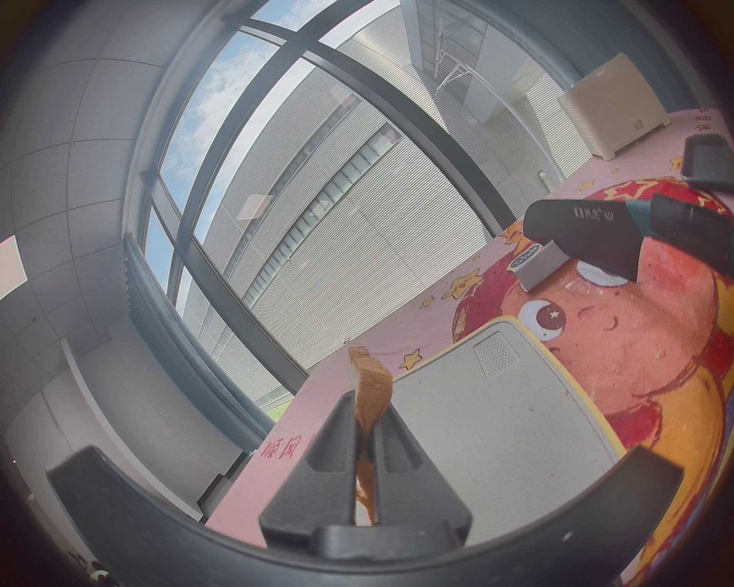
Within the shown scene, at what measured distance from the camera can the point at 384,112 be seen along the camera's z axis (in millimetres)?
543

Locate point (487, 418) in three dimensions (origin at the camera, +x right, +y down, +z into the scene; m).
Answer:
(0.076, 0.079, 0.100)

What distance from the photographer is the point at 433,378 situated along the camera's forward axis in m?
0.176

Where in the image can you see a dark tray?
[706,159]

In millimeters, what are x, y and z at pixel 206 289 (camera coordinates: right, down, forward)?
(-1004, -21, 1057)

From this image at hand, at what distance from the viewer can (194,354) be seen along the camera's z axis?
1.179m

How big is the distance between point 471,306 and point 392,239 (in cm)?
66.4

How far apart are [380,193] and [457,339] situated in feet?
2.465

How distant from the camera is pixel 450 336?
8.67 inches

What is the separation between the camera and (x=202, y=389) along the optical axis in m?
1.176

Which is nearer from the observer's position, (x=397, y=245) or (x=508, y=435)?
(x=508, y=435)

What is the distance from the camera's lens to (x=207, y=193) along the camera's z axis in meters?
0.917

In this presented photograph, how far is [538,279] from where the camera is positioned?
6.35 inches

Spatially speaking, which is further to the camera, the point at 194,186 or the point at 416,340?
the point at 194,186

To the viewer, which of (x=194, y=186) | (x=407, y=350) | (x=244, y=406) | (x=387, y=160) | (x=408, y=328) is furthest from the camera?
(x=244, y=406)

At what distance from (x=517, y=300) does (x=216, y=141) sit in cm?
135.4

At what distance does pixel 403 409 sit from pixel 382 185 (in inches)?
32.50

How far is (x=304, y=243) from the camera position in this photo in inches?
38.17
